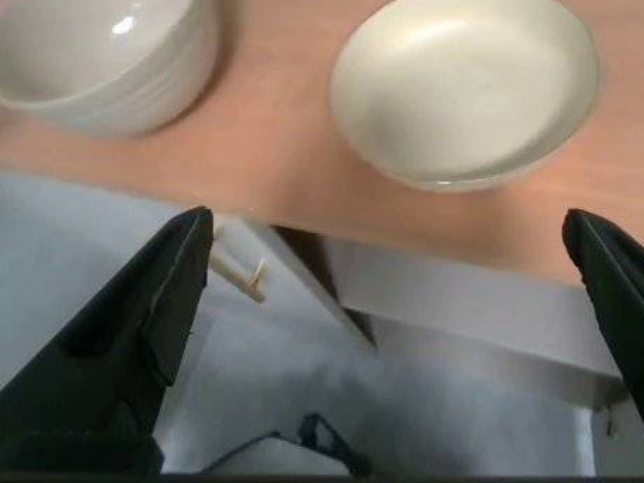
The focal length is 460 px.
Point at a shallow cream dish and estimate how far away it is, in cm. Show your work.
Location: (465, 80)
Edges: (347, 141), (582, 24)
Span in pixels = sqrt((582 - 347)**2 + (141 - 24)**2) = 263 px
Actual span ~ 15.7 cm
Depth = focal length * actual span / span in pixels = 460 * 15.7 / 263 = 27.5 cm
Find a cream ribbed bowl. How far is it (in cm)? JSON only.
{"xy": [100, 49], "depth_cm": 33.6}
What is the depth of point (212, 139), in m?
0.333
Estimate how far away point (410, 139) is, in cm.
29.5
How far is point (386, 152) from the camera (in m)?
0.292
